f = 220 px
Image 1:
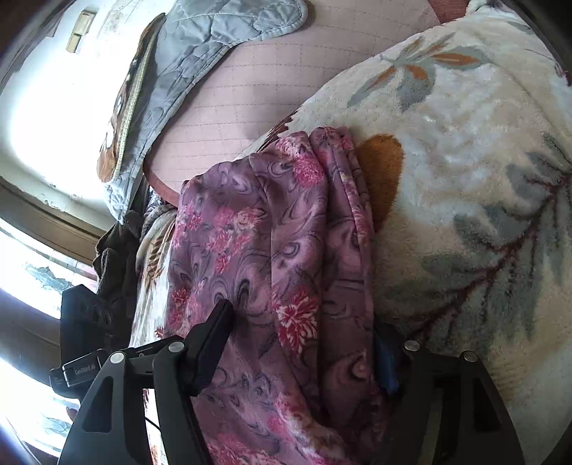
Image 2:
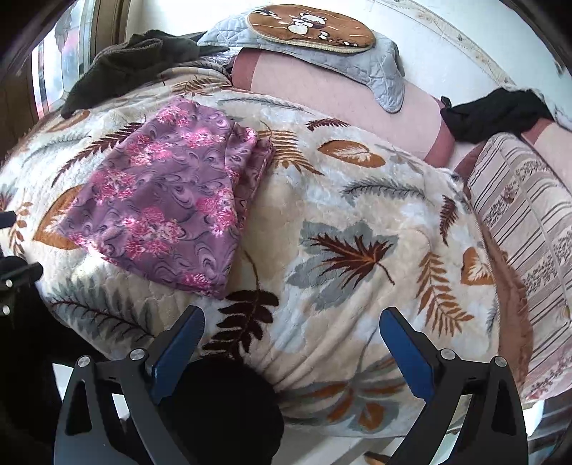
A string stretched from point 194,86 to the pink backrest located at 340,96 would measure 40.7 centimeters.
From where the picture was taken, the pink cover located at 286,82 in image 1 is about 24.7 centimeters away.
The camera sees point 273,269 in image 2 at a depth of 19.0 centimeters.
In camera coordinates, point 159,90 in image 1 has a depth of 21.6 centimeters.
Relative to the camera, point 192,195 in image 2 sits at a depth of 20.0 centimeters.
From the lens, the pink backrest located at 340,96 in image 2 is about 51.2 centimeters away.
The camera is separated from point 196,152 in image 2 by 23.5 centimeters.
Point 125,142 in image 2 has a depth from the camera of 20.7 centimeters.
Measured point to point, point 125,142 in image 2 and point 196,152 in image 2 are 10.9 centimeters apart.
